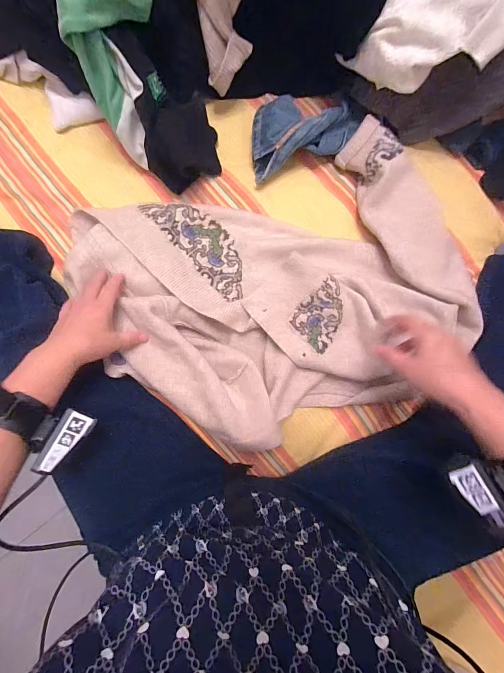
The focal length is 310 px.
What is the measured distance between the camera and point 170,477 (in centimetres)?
45.9

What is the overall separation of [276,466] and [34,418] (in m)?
0.355

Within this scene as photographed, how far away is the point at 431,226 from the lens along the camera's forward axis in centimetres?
49.1

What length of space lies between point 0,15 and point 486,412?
0.846 metres

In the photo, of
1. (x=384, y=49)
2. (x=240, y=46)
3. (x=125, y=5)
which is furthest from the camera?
(x=240, y=46)

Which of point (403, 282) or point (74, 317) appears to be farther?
point (403, 282)

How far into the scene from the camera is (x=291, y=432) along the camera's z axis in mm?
503

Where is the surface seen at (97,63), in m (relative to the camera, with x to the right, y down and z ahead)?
(-0.203, -0.359, 0.405)

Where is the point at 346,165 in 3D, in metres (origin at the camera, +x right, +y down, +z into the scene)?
(0.156, -0.284, 0.511)

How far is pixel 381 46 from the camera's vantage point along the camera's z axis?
412 mm

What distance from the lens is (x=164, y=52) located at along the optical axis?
445 millimetres

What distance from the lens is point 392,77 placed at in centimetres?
42.9

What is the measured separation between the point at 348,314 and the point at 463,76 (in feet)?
1.221

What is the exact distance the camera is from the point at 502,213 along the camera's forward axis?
0.539 meters

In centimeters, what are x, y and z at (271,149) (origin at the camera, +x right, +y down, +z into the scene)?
(3.0, -29.3, 48.2)

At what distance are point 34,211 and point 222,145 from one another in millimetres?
338

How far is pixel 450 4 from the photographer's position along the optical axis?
381 mm

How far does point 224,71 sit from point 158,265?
315 mm

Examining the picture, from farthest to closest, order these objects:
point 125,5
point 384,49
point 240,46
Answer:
point 240,46 → point 384,49 → point 125,5

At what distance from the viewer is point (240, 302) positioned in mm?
463

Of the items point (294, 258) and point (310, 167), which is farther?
point (310, 167)

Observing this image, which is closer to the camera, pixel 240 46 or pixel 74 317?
pixel 74 317

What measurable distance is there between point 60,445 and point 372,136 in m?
0.602
